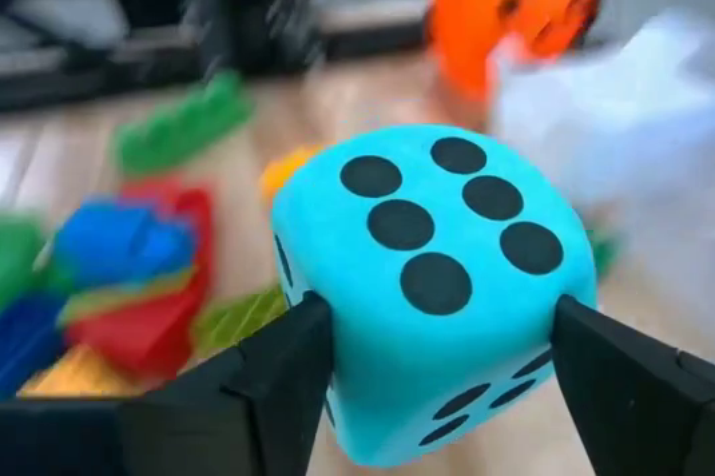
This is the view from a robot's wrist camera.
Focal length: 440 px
in the picture, is the die at pixel (429, 234) down or up relative to the green brick at pixel (158, 142)?
=> Down.
Could you check if the die at pixel (429, 234) is to the left or right of the green brick at pixel (158, 142) in this image?
=> Right.
Does moving the die at pixel (429, 234) to where the green brick at pixel (158, 142) is mean moving it farther from the camera or closer to the camera?
=> Farther.
